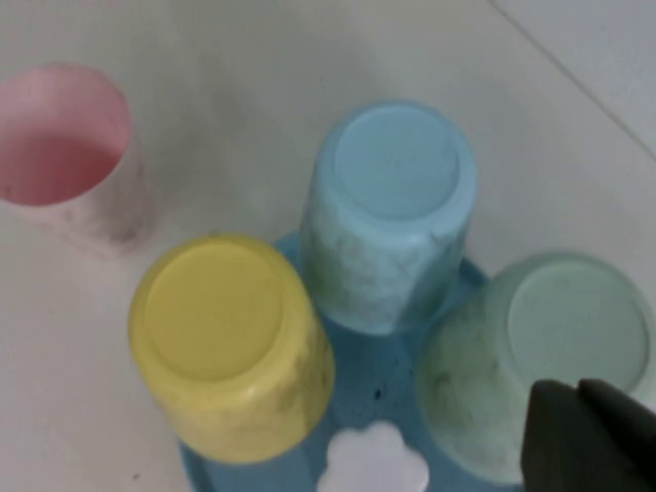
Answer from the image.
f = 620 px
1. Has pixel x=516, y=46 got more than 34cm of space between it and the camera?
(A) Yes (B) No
A
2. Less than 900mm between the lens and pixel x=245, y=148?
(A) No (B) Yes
B
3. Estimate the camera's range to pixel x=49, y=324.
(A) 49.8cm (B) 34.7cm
B
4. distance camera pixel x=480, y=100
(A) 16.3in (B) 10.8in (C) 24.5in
A
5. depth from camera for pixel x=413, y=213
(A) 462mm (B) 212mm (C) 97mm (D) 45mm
B
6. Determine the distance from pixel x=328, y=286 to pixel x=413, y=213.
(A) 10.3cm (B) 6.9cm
B
